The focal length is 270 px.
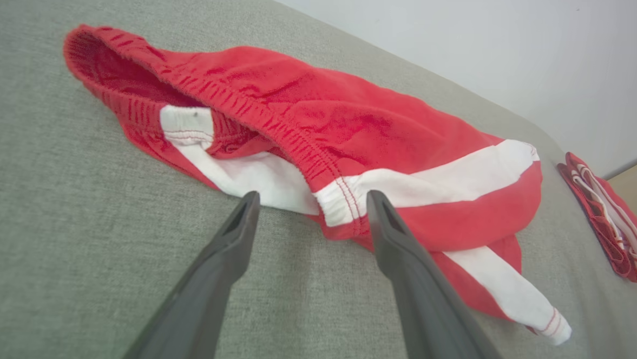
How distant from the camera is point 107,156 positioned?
4.79 inches

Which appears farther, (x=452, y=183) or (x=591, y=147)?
(x=591, y=147)

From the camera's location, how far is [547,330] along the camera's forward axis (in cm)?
16.1

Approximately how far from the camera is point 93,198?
111 mm

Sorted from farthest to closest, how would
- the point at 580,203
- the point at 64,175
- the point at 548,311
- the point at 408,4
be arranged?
the point at 408,4 → the point at 580,203 → the point at 548,311 → the point at 64,175

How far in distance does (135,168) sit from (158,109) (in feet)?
0.103

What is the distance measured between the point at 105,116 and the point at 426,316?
0.168 metres

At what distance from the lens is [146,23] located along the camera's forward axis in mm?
184

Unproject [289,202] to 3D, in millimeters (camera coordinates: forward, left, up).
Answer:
(145, 16, -13)

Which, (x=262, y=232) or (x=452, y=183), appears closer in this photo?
(x=262, y=232)

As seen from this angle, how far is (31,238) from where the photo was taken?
0.094 meters

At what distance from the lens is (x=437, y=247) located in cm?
16.3

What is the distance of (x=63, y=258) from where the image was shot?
0.096 meters

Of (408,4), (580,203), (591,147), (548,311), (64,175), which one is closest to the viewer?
(64,175)

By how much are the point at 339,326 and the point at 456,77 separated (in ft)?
2.254

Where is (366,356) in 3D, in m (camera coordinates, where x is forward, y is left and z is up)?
(0.133, -0.026, -0.094)

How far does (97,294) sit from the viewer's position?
0.096 metres

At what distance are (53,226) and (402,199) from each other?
0.554ft

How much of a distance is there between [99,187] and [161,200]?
26mm

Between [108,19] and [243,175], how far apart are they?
0.496 feet

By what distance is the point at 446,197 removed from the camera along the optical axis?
0.178 meters

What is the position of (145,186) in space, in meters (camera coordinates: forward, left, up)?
(0.123, 0.084, -0.003)

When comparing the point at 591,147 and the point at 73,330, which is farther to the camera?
the point at 591,147
